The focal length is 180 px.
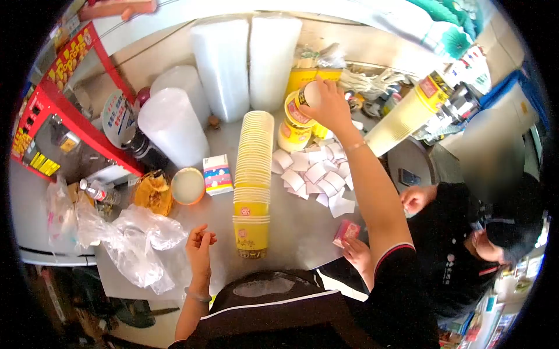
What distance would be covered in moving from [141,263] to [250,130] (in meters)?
0.586

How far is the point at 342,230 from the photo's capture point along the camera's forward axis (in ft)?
1.988

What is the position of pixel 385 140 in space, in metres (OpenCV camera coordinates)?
(0.426, -0.145, 0.632)

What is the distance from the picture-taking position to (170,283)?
1.456ft

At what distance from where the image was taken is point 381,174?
29.6 cm

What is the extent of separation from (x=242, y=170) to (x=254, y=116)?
20.5cm

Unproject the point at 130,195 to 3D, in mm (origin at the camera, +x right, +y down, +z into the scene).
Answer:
(-609, 77, 526)

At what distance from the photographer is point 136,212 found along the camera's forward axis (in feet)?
1.363

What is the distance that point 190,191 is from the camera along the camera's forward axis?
0.523 meters

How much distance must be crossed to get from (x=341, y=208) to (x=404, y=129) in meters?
0.387

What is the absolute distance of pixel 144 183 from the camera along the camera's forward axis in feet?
1.733

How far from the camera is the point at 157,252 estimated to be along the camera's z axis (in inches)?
18.15

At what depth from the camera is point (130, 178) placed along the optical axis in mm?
490

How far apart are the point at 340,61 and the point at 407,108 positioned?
343 mm

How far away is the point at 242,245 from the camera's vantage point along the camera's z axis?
1.544 feet

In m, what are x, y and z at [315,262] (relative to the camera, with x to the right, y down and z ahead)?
(0.116, 0.299, 0.560)
